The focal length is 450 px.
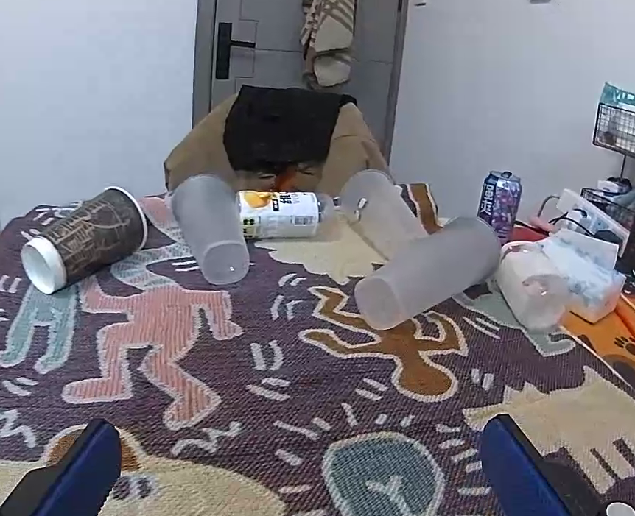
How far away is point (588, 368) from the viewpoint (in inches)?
15.38

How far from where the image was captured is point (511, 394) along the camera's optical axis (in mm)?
357

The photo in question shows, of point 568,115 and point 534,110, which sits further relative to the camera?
point 534,110

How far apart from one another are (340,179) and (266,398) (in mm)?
802

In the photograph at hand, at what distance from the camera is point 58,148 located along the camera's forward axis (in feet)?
5.25

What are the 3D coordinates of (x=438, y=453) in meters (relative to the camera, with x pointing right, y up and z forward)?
(0.088, -0.138, 0.295)

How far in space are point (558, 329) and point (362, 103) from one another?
166.3cm

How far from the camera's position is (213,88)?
1729 millimetres

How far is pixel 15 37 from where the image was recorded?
1338 mm

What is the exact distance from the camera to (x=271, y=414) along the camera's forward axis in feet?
1.04

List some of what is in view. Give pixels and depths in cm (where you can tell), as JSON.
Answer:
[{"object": "white bottle", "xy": [281, 214], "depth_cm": 59.0}, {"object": "clear cup", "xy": [532, 285]}, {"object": "brown paper cup", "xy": [85, 248], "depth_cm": 44.0}, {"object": "purple can", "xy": [500, 200], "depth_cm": 67.9}, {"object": "draped chair", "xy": [285, 132], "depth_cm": 112.1}, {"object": "patterned cloth", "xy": [225, 449], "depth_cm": 27.5}]

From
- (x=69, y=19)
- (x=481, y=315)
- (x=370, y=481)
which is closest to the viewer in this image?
(x=370, y=481)

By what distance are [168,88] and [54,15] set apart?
1.926ft

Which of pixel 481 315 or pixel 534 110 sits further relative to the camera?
pixel 534 110

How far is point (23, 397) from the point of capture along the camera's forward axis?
0.29 metres

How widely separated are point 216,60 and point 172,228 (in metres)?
1.32

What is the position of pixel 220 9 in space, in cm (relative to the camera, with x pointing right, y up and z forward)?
(-37.3, 100.0, 159.1)

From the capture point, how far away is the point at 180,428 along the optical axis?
0.29m
